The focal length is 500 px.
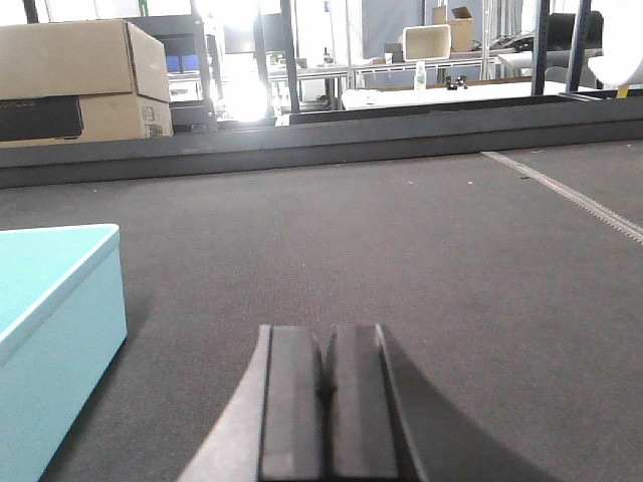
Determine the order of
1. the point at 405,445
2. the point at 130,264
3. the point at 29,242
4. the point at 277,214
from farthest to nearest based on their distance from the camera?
the point at 277,214, the point at 130,264, the point at 29,242, the point at 405,445

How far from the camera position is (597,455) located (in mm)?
285

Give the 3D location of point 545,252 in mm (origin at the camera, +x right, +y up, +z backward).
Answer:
(245, -28, -538)

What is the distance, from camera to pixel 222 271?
0.550 meters

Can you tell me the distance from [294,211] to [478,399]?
0.439 meters

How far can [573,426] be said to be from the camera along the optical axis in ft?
1.006

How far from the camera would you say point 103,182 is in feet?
3.159

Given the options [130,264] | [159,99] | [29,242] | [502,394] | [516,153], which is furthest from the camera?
[159,99]

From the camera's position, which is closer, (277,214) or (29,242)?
(29,242)

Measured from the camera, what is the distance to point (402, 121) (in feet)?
3.128

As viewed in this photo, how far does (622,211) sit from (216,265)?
0.508m

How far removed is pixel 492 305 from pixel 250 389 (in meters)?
0.392

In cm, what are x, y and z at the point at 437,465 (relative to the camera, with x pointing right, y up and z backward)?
(1.6, -3.2, -6.8)

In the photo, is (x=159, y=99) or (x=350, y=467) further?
(x=159, y=99)

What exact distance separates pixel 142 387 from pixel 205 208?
16.71 inches

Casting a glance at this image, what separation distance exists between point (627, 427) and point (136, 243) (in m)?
0.556

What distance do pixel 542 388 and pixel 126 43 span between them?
89.3 cm

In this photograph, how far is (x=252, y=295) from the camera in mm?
491

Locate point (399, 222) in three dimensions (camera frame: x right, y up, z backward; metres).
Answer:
(0.107, 0.005, -0.652)

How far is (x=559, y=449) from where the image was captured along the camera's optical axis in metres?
0.290

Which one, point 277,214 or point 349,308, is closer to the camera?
point 349,308

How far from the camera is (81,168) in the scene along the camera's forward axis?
0.960 metres

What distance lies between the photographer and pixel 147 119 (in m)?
1.002
